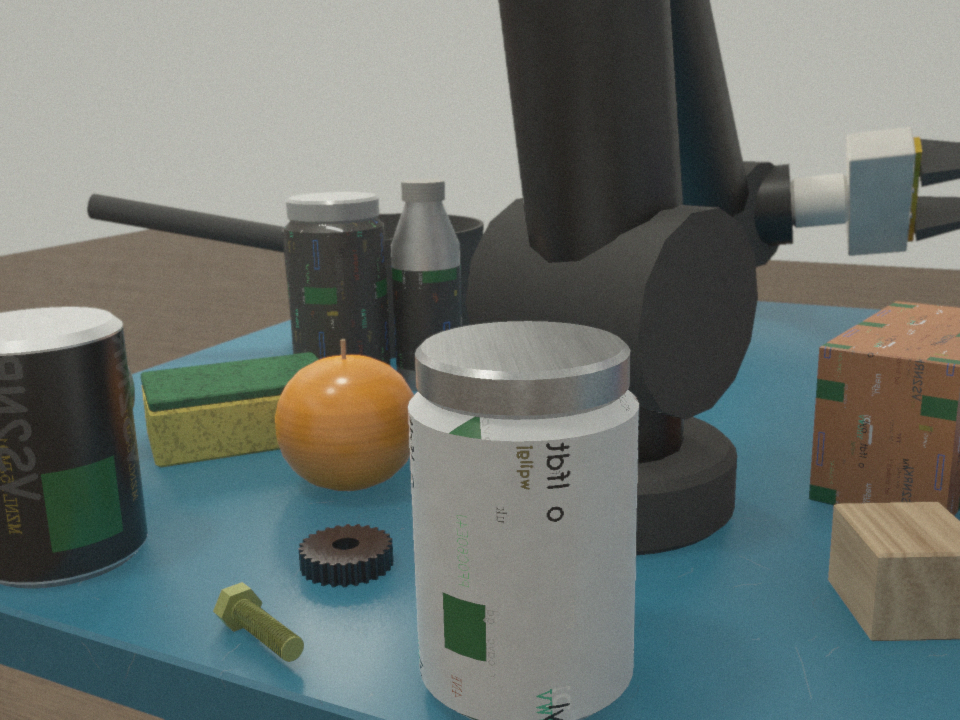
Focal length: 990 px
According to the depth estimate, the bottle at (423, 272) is 67 cm from the camera.
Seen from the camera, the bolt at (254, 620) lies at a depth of 38 cm.
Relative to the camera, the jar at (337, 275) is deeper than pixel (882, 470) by 18 cm.
